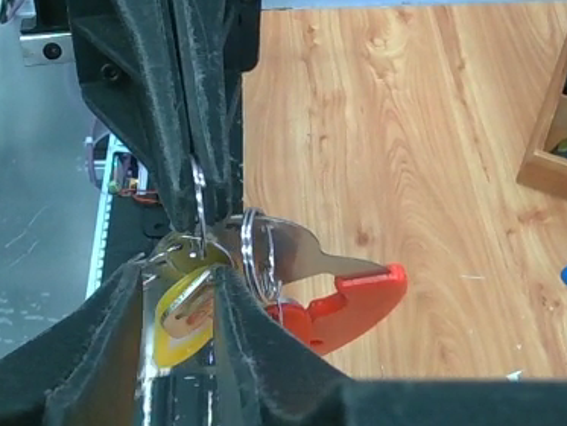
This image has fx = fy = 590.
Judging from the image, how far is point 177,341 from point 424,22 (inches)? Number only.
27.8
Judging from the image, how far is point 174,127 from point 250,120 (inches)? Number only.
21.5
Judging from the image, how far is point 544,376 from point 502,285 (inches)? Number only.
3.4
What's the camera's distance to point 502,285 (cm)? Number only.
57.4
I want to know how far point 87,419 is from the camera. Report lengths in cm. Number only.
8.1
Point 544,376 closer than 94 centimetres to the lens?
Yep.
